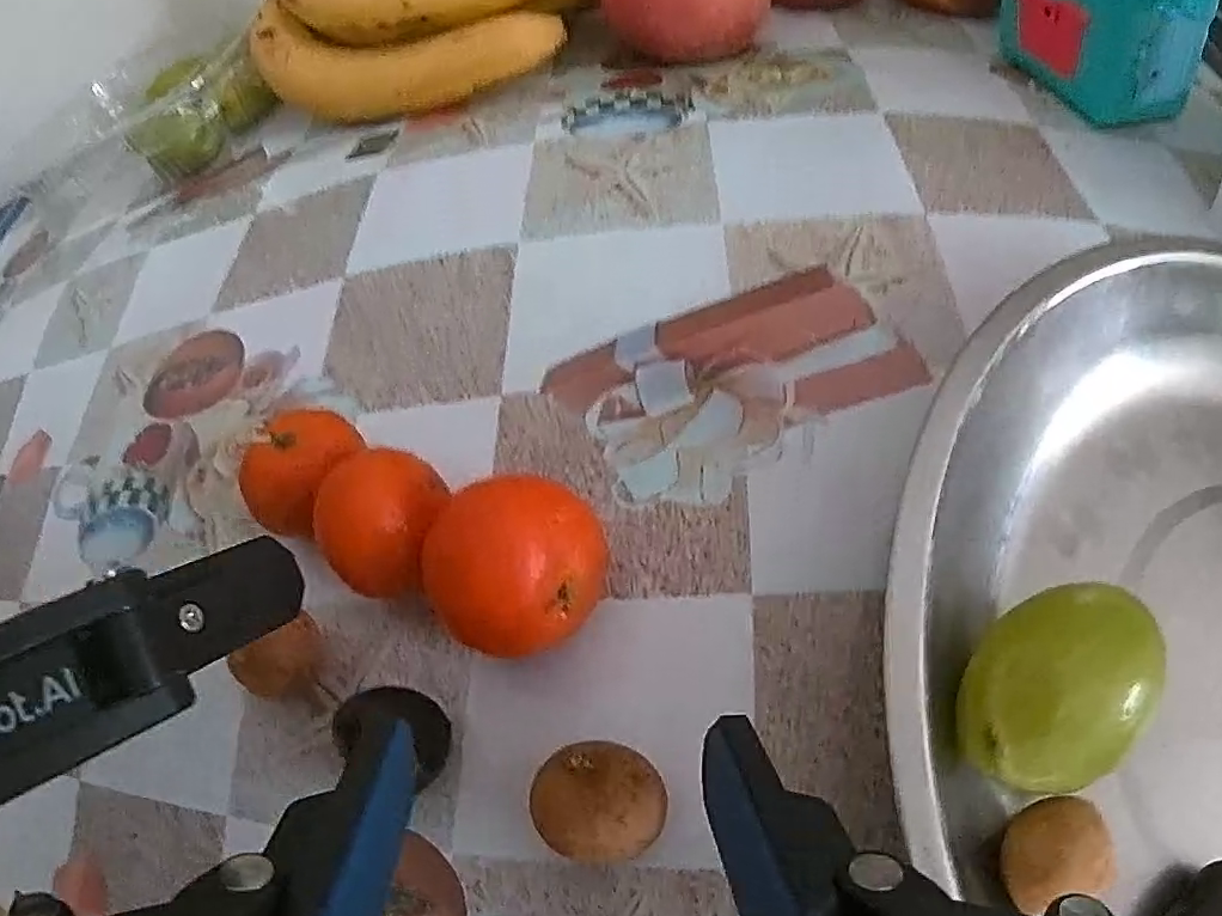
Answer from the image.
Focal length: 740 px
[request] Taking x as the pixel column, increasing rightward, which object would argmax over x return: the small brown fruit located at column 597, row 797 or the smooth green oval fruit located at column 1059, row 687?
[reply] The smooth green oval fruit
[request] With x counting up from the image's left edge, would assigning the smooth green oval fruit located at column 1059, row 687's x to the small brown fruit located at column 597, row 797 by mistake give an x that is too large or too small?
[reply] Too large
